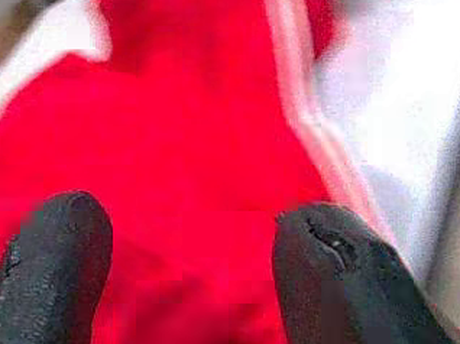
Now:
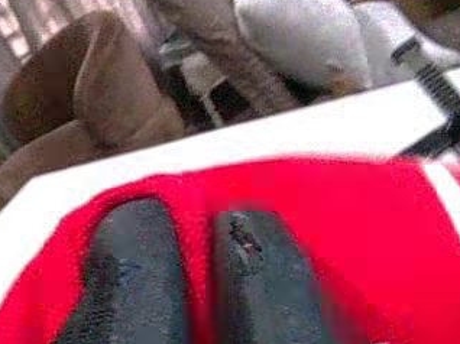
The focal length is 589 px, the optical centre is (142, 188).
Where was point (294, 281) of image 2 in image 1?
on the gripper
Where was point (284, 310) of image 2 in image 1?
on the gripper
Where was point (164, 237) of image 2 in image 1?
on the gripper
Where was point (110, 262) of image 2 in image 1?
on the gripper
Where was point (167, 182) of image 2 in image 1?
moved
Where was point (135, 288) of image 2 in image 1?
on the gripper
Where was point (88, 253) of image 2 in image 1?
on the gripper
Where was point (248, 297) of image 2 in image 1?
on the gripper
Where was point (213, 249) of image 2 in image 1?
on the gripper
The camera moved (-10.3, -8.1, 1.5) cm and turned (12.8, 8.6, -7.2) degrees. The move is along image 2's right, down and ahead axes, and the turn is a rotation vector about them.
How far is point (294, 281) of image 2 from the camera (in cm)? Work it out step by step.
Same point in image 1: it moves with the camera, so can't triangulate
Depth ≈ 6.8 cm
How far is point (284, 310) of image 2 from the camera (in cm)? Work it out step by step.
Same point in image 1: it moves with the camera, so can't triangulate
Depth ≈ 6.4 cm
